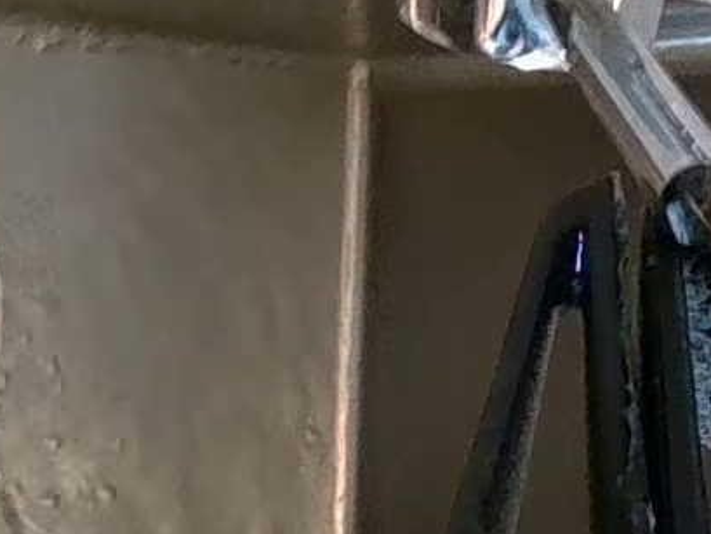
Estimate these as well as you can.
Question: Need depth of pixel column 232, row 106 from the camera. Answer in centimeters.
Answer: It's 51.0 cm away.

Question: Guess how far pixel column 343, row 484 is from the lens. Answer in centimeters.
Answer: Roughly 55.6 cm from the viewpoint.

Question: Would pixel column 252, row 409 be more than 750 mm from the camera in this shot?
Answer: no

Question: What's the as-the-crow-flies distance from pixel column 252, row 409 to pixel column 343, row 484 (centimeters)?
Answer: Roughly 6.7 cm.

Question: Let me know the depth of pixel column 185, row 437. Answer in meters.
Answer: 0.499 m, roughly.

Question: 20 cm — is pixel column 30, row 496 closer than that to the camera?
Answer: no

